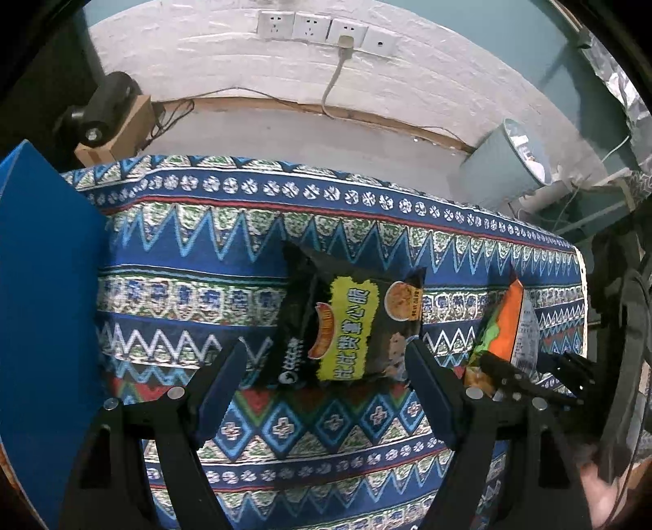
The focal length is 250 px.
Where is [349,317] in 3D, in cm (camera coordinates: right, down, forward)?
(1.4, 2.4, 14.0)

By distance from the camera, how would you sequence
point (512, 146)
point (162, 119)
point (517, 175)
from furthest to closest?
1. point (162, 119)
2. point (517, 175)
3. point (512, 146)

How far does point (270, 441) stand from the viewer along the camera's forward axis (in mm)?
140

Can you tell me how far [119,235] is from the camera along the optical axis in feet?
0.436

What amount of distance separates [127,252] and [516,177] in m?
0.806

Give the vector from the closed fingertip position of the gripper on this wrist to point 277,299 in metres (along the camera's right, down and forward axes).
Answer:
(-0.030, -0.019, 0.030)

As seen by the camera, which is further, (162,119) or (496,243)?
(162,119)

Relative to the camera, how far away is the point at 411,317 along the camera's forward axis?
14.9 cm

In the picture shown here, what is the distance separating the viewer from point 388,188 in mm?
179

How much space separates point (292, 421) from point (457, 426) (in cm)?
12.2

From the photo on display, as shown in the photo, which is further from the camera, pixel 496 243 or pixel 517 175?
pixel 517 175

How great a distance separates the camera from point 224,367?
0.086 meters

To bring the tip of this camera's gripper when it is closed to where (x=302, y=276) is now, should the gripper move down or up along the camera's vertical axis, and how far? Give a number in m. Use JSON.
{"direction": "up", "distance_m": 0.034}

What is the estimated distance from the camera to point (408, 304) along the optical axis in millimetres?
148

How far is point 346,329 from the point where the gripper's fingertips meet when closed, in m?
0.016

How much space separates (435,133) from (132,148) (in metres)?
0.958

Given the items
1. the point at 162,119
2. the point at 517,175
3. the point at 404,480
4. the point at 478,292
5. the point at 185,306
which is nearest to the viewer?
the point at 185,306

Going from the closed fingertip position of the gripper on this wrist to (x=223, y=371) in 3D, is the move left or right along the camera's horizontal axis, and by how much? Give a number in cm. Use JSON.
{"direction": "left", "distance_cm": 3.8}

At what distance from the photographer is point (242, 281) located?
15.4 centimetres

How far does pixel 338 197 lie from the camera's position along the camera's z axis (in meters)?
0.169

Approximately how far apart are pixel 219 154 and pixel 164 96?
0.321m

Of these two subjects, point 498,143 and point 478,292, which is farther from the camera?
point 498,143

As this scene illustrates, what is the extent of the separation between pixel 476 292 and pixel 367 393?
0.137 meters

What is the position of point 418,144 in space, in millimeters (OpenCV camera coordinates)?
(313, -433, 711)

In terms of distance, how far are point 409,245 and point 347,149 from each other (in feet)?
1.879

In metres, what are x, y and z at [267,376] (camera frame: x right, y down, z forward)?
(-0.036, 0.066, 0.150)

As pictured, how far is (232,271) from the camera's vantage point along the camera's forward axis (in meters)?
0.153
